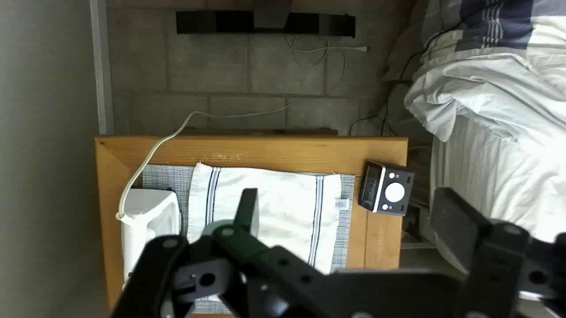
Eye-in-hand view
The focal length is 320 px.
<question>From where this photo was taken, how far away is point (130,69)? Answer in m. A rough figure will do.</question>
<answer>Close to 1.28 m.</answer>
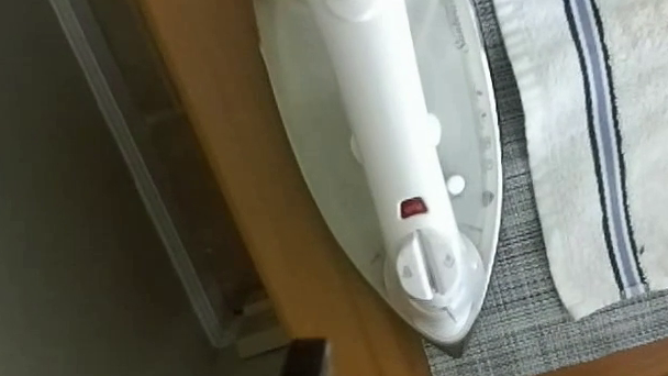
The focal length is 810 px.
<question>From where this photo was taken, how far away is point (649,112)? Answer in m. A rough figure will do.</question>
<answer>Close to 0.44 m.</answer>
